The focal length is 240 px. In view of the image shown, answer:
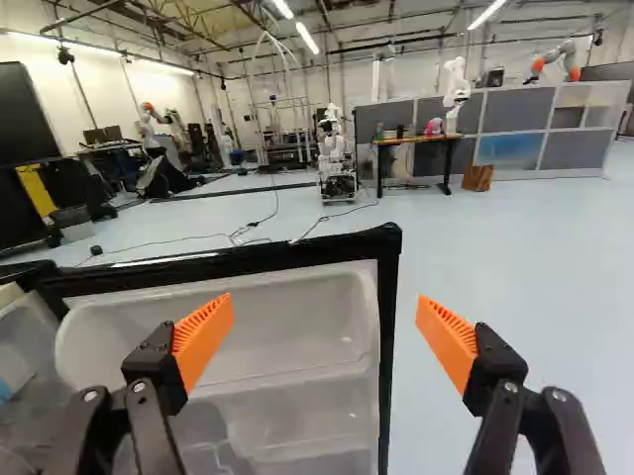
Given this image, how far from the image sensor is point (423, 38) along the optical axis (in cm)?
625.7

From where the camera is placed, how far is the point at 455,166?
3508 millimetres

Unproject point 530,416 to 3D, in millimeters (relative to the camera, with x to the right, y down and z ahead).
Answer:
(89, 73, 100)

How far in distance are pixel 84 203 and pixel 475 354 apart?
15.475 ft

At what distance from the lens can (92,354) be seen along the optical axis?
0.937 ft

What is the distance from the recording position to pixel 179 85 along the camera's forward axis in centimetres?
702.2

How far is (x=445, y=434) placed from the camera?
777 millimetres

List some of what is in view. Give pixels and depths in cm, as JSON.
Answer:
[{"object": "fridge door", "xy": [296, 322], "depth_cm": 31.9}]

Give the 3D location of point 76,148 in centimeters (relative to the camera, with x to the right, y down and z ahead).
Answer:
(-536.0, -213.5, 491.4)

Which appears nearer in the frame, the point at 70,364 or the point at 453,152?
the point at 70,364

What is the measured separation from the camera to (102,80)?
512.1cm

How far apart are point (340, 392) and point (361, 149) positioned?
3634mm

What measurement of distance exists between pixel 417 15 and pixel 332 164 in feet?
21.40

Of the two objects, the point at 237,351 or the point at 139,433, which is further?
the point at 237,351

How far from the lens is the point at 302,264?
0.958 ft

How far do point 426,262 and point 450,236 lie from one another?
0.54m

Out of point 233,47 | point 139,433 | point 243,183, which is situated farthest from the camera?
point 233,47

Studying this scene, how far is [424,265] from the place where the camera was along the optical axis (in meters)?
1.72
